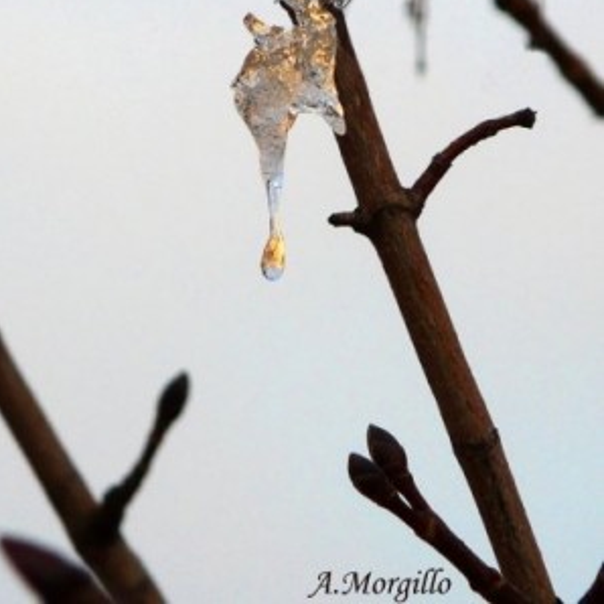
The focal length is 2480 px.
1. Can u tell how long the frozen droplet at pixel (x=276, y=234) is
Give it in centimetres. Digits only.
1.6
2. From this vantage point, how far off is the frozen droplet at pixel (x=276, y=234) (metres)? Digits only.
0.383
